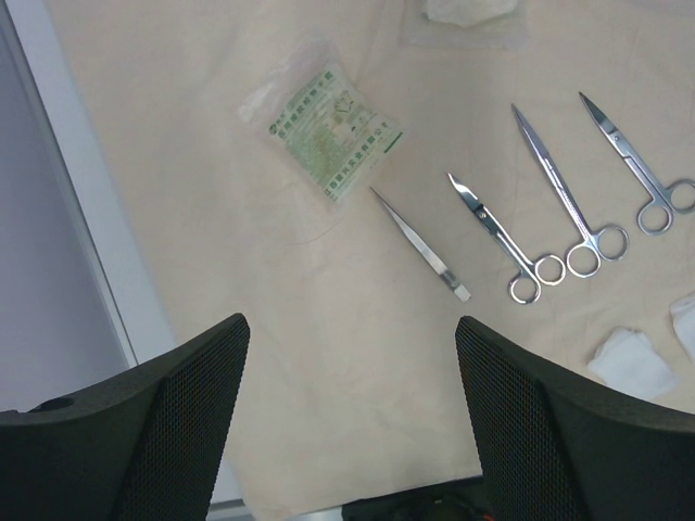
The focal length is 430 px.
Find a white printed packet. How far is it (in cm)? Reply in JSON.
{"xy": [307, 109], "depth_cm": 33.3}
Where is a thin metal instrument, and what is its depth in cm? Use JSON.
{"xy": [432, 259], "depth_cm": 37.2}
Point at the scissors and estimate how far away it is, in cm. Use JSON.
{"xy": [662, 195], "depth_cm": 34.7}
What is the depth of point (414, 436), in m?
0.409
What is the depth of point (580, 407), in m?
0.071
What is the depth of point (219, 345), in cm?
11.7
